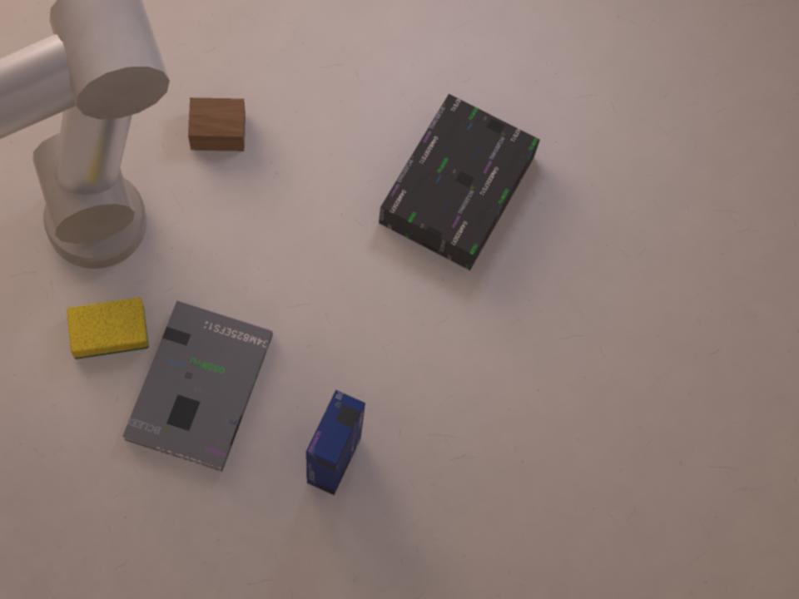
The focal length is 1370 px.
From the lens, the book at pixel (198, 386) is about 1.87 metres away.
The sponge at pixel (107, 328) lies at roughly 1.88 metres from the camera.
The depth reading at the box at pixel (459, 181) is 1.96 metres.
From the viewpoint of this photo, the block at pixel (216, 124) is 1.98 metres away.
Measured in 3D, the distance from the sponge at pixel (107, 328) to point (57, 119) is 0.35 metres.
